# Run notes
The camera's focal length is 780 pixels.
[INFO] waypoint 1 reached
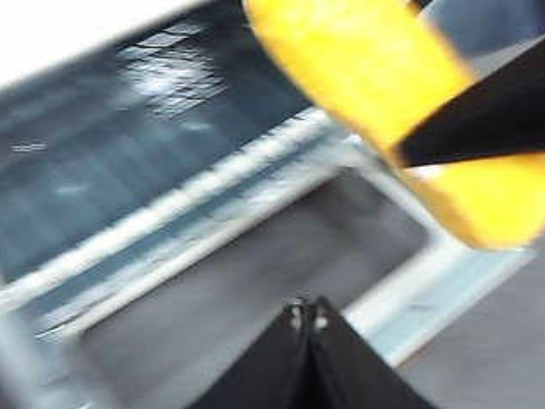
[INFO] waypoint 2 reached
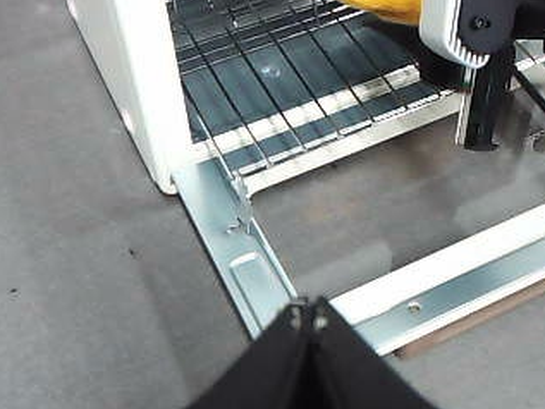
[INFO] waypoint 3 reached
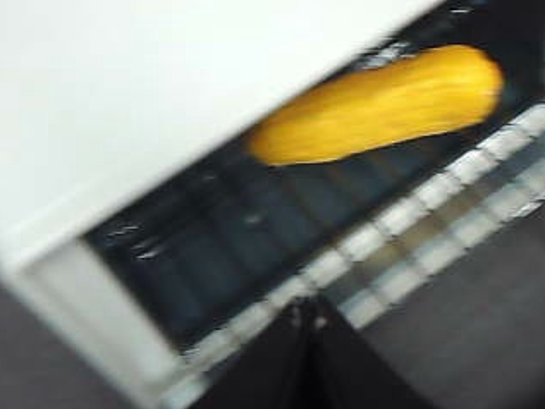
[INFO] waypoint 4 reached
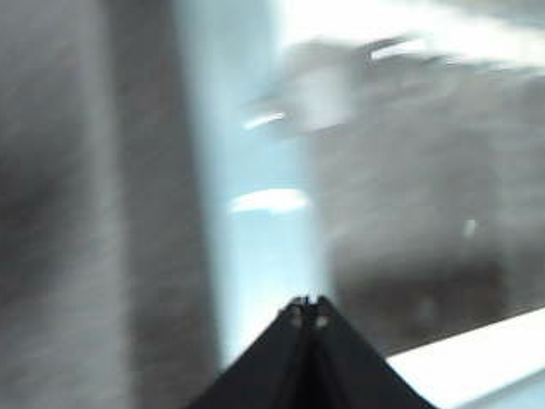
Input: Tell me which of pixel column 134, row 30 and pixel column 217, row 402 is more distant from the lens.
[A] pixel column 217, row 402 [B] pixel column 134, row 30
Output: [B]
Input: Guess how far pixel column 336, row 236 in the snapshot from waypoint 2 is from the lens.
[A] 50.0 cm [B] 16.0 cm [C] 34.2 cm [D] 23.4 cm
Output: [A]
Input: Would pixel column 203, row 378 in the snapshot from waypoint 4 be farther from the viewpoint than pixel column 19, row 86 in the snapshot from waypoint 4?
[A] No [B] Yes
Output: [B]
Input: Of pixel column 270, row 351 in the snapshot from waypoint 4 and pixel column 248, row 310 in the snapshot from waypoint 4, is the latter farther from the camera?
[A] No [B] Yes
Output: [B]
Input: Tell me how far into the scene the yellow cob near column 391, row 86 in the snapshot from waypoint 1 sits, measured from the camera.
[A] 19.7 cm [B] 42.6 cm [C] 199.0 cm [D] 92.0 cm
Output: [A]
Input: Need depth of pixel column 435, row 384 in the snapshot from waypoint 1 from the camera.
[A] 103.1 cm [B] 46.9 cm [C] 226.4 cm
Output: [B]
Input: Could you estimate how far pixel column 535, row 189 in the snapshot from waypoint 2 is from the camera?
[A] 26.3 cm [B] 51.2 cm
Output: [B]
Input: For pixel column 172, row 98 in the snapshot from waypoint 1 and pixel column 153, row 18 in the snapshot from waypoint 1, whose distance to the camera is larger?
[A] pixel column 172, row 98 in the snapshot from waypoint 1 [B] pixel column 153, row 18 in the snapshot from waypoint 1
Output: [A]
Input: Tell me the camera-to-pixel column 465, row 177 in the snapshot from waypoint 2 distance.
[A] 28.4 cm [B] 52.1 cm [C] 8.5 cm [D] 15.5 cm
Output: [B]
